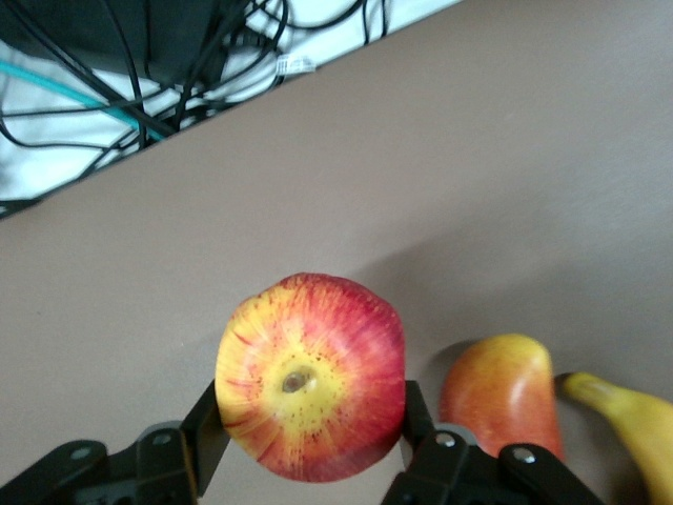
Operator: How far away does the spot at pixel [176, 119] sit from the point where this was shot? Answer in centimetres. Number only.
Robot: 30.6
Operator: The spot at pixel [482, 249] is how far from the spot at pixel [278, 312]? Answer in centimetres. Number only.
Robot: 18.3
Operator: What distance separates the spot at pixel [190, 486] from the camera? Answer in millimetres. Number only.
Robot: 87
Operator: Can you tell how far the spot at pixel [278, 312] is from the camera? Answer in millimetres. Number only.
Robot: 128
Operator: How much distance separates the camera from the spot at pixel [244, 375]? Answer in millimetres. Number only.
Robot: 126
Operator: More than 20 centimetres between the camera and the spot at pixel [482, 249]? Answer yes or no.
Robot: yes
